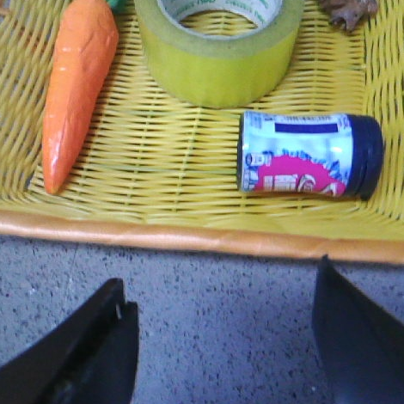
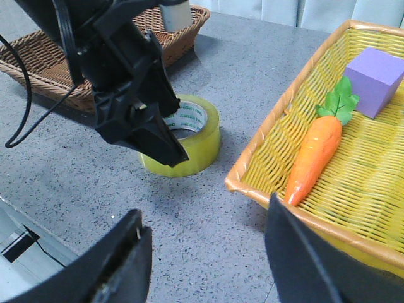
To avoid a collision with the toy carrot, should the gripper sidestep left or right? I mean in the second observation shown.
left
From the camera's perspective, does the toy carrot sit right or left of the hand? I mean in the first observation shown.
left
